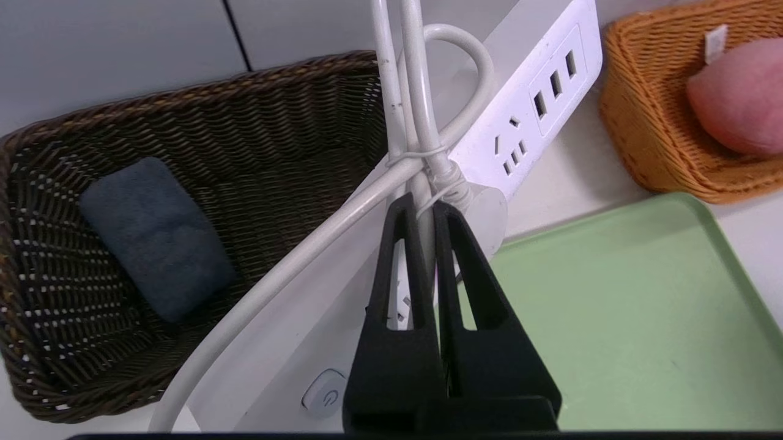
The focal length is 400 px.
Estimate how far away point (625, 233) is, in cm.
40.4
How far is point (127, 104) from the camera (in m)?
0.278
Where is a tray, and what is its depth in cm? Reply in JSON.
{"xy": [641, 318], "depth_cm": 37.6}
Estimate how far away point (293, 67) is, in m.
0.302
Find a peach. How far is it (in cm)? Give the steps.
Location: (740, 97)
Edges: (734, 47), (734, 150)
Span in pixels = 150 - 47 = 103 px
Physical span ≈ 11.0 cm
Distance from the camera = focal length * physical span / span in pixels = 400 * 11.0 / 103 = 42.7 cm
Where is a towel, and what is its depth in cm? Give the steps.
Location: (156, 235)
Edges: (113, 173), (206, 298)
Span in pixels = sqrt((206 - 113)^2 + (298 - 173)^2) = 156 px
Physical span ≈ 11.4 cm
Distance from the camera = focal length * physical span / span in pixels = 400 * 11.4 / 156 = 29.2 cm
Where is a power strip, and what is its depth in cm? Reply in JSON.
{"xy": [533, 104], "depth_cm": 20.6}
